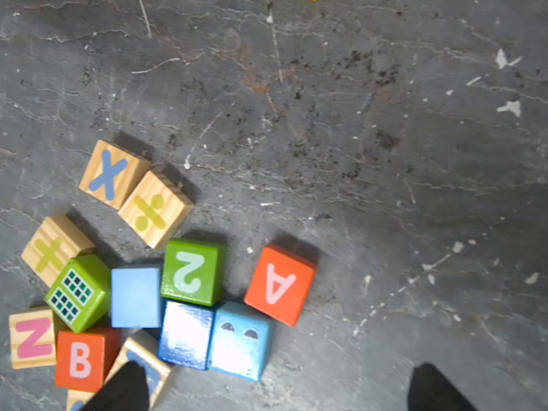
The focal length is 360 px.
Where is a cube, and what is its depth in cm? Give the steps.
Location: (238, 347)
Edges: (211, 336), (269, 346)
Span in the image = √((269 - 211)² + (346 - 336)²) = 59 px
Real span ≈ 3.1 cm
Distance from the camera = focal length × real span / span in the image = 360 × 3.1 / 59 = 18.9 cm
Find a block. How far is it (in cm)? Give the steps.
Location: (282, 282)
Edges: (267, 314), (293, 254)
Span in the image = √((293 - 267)² + (314 - 254)²) = 65 px
Real span ≈ 3.2 cm
Distance from the camera = focal length × real span / span in the image = 360 × 3.2 / 65 = 17.7 cm
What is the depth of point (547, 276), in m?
0.180
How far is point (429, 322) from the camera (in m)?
0.187
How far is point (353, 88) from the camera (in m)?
0.202
